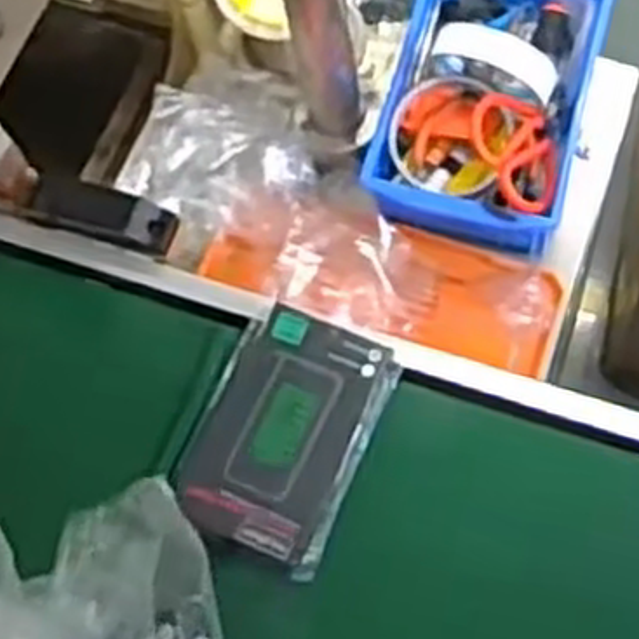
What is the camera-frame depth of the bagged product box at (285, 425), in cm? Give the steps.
Opposite edges: (328, 320), (231, 545)
Physical span parallel to the image plane ≈ 14.1 cm
Span in pixels = √((328 - 231)² + (545 - 320)²) = 245 px
Focal length ≈ 1220 px
Depth = focal length × physical span / span in pixels = 1220 × 14.1 / 245 = 70.2 cm
